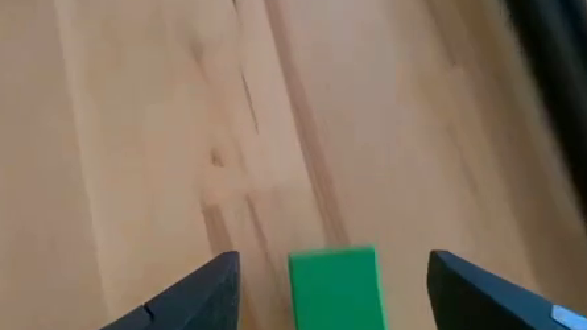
Weighing the spot at pixel <296, 296> against the spot at pixel <11, 317> for camera distance, the nearer is the spot at pixel <296, 296>.
The segment joining the spot at pixel <441, 70> and the spot at pixel <462, 56> has a length of 0.01 meters.
The spot at pixel <232, 16> sits 0.19 meters from the camera.
Taking depth into account, the spot at pixel <232, 16> and the spot at pixel <296, 296> are 0.12 meters apart.
The image puts the spot at pixel <520, 38> at a depth of 0.18 meters.
